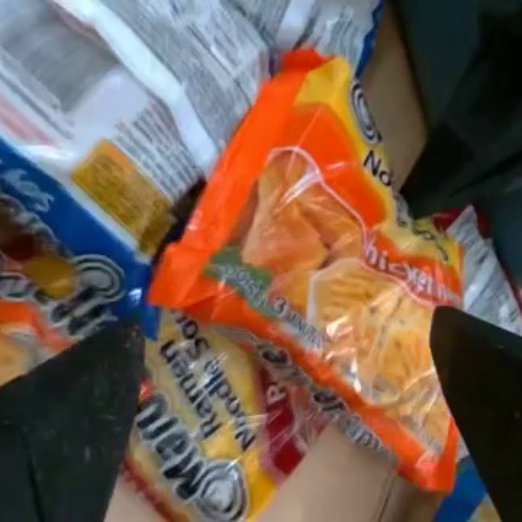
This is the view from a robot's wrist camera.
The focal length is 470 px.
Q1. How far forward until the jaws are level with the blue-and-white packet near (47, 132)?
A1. 1.8 centimetres

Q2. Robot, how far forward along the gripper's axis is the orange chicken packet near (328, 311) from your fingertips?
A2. 3.1 centimetres

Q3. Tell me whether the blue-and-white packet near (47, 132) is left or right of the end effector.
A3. left

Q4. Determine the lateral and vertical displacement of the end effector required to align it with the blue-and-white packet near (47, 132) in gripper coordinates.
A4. left 5.4 centimetres and up 4.6 centimetres

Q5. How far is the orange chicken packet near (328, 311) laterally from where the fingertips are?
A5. right 1.8 centimetres

